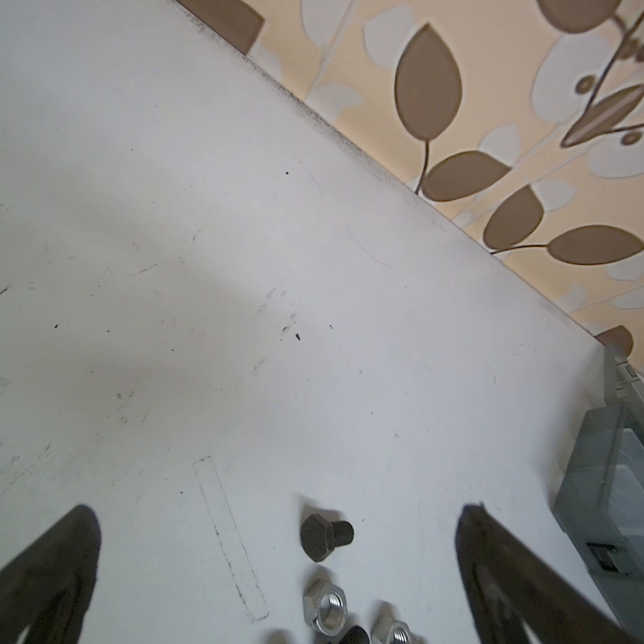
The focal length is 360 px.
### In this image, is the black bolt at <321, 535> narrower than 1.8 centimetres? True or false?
false

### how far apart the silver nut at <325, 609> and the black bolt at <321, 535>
3.9 centimetres

